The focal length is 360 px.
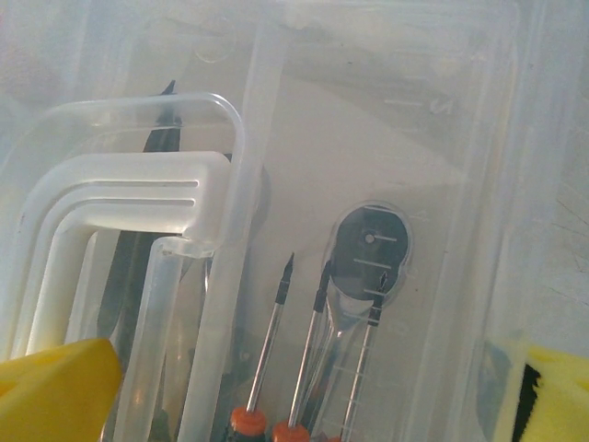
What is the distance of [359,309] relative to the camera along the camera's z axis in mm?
179

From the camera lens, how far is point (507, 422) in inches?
3.13

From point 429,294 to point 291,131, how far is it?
111mm

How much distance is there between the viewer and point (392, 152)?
0.186 metres

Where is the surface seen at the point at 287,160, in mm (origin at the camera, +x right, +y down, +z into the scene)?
(-1, -34, 200)

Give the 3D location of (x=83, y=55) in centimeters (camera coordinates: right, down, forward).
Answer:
(-14.0, -11.2, 24.2)

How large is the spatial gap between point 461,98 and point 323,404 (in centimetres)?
16.7

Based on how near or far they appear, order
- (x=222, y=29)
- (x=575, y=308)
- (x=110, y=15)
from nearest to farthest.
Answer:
(x=575, y=308) → (x=222, y=29) → (x=110, y=15)

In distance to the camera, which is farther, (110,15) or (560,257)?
(110,15)

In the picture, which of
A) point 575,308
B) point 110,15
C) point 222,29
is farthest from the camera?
point 110,15

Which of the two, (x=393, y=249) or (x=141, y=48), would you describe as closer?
(x=393, y=249)

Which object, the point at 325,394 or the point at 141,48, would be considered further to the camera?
the point at 141,48

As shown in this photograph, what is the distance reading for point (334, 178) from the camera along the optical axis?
0.630 ft

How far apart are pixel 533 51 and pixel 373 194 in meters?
0.102

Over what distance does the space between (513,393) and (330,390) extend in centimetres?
11.4

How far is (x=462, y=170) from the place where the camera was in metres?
0.177

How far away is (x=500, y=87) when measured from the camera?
0.175 m

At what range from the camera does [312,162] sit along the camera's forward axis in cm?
19.6

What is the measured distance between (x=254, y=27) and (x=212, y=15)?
30mm

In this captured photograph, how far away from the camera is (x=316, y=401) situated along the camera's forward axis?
7.04 inches

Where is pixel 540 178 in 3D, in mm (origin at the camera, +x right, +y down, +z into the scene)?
(117, -21, 167)

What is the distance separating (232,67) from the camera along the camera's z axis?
0.698ft

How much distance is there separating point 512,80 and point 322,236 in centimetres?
12.0
